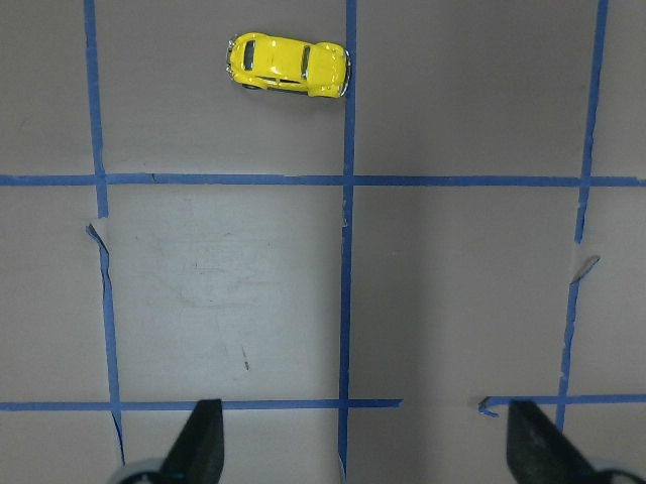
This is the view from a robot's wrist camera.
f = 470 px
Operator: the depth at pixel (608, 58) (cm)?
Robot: The depth is 45.7 centimeters.
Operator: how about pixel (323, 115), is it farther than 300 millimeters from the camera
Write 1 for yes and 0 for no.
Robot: 1
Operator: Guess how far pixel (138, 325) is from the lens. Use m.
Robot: I'd say 0.484 meters.
